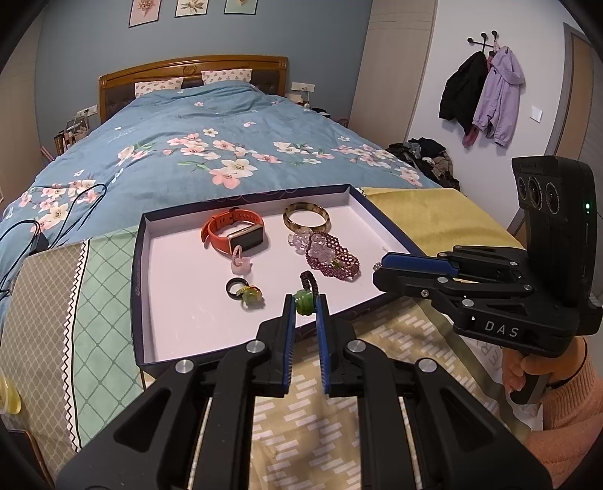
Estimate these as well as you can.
The actual distance between the point at (234, 80) and the green bead charm seen at (304, 302) is close to 2.014 metres.
The image puts the point at (257, 387) at a depth of 0.067 metres.
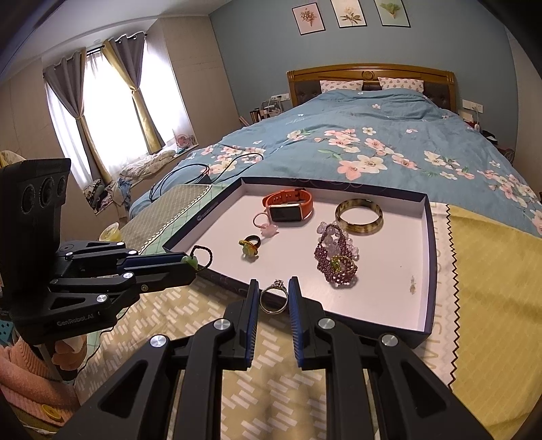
The actual distance between the point at (367, 151) and the point at (400, 283) is close to 0.516 metres.
The image puts the point at (261, 360) at a depth of 0.148 metres.
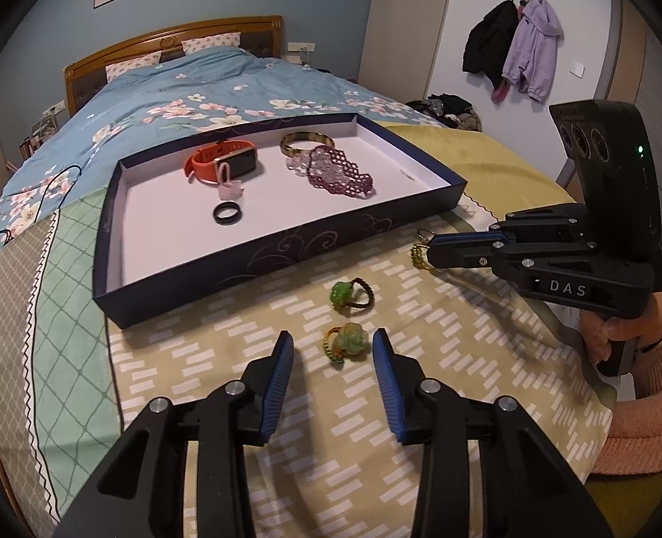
The actual distance between the point at (244, 293) and the point at (232, 183) is close to 0.104 metres.
The image puts the point at (232, 183) at a depth of 0.201 metres.
